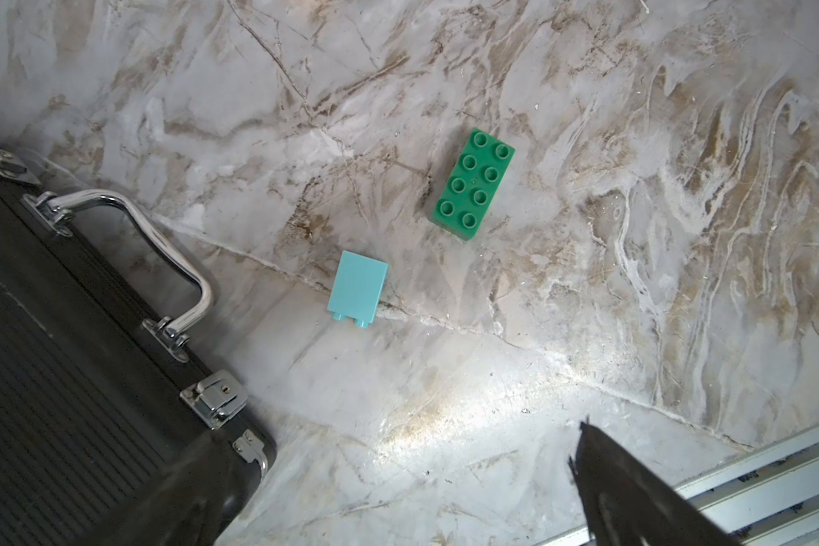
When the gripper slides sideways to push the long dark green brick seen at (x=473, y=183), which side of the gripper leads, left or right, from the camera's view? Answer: Right.
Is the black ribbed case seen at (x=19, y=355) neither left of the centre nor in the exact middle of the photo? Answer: No.
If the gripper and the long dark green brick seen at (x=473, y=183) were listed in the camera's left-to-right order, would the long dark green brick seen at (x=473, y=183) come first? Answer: No.
